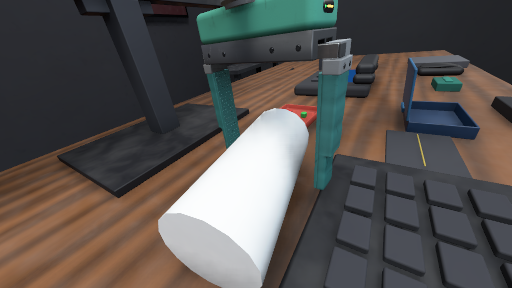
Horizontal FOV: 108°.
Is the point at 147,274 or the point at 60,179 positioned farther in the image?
the point at 60,179

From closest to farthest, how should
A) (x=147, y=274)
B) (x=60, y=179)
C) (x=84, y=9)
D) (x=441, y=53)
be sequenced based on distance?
1. (x=147, y=274)
2. (x=84, y=9)
3. (x=60, y=179)
4. (x=441, y=53)

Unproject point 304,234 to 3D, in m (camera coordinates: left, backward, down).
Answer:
(-0.045, -0.176, 0.085)

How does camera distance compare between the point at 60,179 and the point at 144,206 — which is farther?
the point at 60,179

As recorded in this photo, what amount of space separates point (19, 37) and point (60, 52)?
24.9 cm

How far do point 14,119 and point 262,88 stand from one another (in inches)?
90.54

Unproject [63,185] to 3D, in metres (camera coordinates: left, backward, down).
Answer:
(0.333, -0.325, 0.072)

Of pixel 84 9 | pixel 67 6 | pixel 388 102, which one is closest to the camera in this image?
pixel 84 9

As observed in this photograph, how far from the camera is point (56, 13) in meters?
1.744

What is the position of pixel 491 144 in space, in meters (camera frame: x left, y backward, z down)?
(-0.362, -0.289, 0.001)

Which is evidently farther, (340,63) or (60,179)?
(60,179)

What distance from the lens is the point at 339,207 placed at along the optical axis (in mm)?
198

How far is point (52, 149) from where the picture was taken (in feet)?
6.135

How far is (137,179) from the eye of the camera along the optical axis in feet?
0.970

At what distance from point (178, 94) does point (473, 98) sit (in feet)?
10.271

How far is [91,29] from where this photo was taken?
6.455 feet

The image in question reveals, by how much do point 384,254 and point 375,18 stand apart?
318.4 centimetres

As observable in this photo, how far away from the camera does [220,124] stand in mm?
265

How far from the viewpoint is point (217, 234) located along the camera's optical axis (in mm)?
117

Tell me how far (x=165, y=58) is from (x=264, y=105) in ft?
8.921

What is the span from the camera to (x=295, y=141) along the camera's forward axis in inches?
8.89

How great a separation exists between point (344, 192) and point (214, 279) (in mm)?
159

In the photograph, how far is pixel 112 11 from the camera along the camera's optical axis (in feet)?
1.060
